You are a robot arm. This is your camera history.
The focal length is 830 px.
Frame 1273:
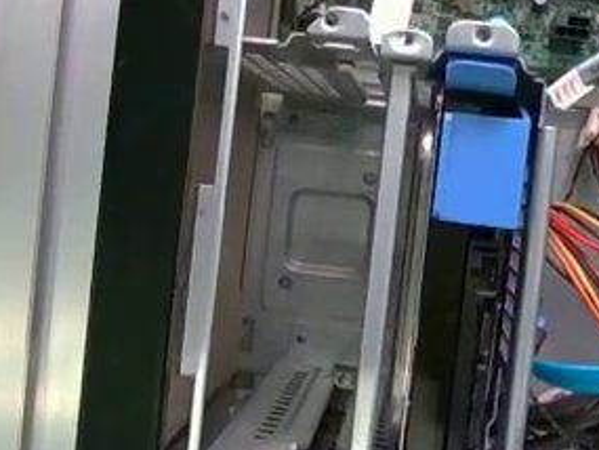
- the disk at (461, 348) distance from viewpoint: 0.202 metres
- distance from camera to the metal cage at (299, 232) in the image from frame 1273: 0.358 metres
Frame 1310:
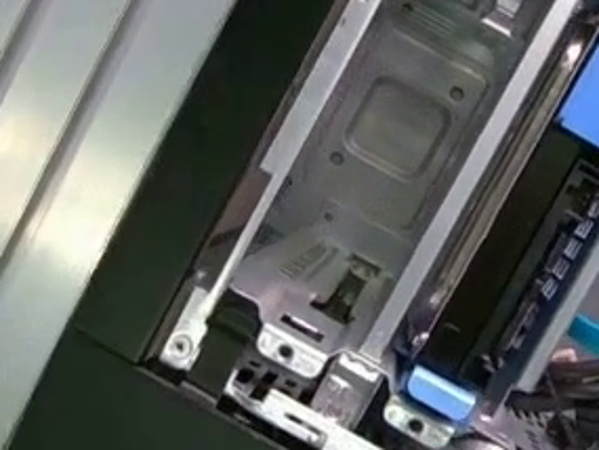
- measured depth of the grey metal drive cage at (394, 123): 0.347 metres
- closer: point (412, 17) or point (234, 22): Point (234, 22)
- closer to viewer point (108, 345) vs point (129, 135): Point (108, 345)
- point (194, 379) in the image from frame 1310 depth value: 0.196 metres
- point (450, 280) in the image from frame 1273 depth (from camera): 0.201 metres
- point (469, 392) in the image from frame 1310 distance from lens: 0.195 metres
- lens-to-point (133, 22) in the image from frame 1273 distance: 0.188 metres
